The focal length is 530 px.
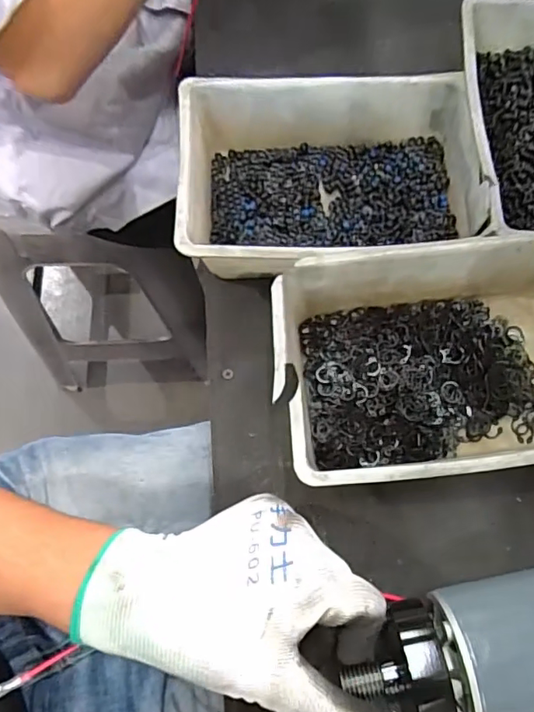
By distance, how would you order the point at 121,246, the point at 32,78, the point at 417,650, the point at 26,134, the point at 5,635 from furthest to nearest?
the point at 121,246 > the point at 26,134 > the point at 32,78 > the point at 5,635 > the point at 417,650

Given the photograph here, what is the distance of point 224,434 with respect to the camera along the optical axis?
0.345 metres

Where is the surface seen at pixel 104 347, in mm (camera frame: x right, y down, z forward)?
(-309, -11, 1070)

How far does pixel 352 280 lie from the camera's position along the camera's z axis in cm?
34.8

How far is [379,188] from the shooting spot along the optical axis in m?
0.422

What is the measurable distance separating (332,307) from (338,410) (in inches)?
2.93

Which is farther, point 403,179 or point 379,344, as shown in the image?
point 403,179

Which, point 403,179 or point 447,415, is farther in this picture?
point 403,179

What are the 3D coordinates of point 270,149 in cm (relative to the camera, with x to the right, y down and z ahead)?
(0.4, -15.6, 44.1)

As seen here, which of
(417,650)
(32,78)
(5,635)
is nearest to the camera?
(417,650)

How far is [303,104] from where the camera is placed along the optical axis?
0.419 m

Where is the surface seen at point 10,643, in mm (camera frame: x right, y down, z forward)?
(-181, 203, 368)

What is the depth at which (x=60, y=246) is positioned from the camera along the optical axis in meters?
0.823

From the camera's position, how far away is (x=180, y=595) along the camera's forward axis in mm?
242

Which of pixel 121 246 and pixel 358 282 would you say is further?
pixel 121 246

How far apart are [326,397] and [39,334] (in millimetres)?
763

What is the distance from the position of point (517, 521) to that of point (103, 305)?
45.90 inches

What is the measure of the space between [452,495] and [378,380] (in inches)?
3.47

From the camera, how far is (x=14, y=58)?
0.461 meters

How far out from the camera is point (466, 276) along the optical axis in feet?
1.167

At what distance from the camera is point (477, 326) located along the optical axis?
359 mm

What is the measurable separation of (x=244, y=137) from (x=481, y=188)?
18.2 centimetres

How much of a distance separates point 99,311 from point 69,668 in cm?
101.9
